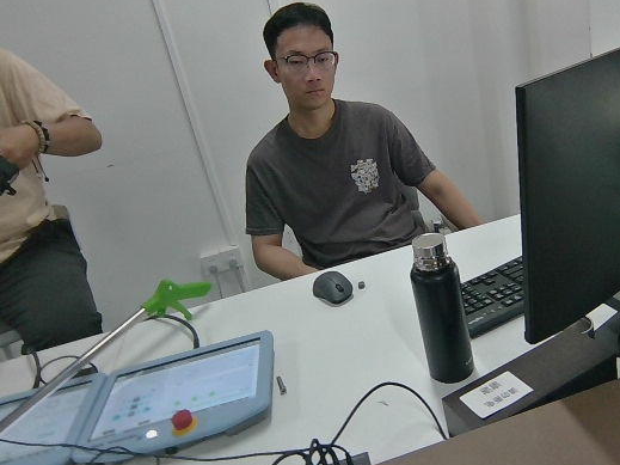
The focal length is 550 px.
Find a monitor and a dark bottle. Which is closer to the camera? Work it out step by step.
Monitor: at (606, 122), depth ≈ 62.2 cm
Dark bottle: at (434, 269), depth ≈ 77.1 cm
Depths: 62.2 < 77.1
Closer: monitor
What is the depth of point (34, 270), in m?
1.340
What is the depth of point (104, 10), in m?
2.035
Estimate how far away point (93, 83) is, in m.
2.100
